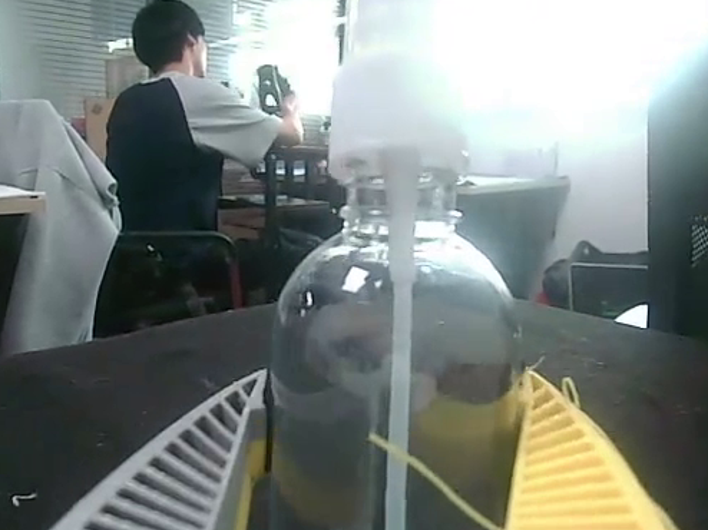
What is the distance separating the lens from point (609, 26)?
208.5cm

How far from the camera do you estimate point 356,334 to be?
10.4cm

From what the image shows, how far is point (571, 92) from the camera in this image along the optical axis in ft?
7.176

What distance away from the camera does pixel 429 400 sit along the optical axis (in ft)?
0.335

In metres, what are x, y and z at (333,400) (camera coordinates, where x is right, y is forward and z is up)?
(-0.003, 0.105, -0.022)

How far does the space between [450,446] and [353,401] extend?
0.055 feet

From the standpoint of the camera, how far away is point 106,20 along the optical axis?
9.104 feet

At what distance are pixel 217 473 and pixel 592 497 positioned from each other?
5.4cm

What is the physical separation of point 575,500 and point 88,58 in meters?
3.022

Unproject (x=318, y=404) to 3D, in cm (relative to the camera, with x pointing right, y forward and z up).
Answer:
(-0.6, 10.7, -2.3)

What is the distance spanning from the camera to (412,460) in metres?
0.102

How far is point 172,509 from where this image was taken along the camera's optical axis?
0.295 feet

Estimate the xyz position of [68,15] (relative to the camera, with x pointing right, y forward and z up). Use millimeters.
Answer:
(-1177, 2680, 1030)

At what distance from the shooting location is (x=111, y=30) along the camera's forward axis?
2.791 meters

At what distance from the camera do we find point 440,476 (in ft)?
0.335

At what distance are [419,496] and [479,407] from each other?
0.055 ft
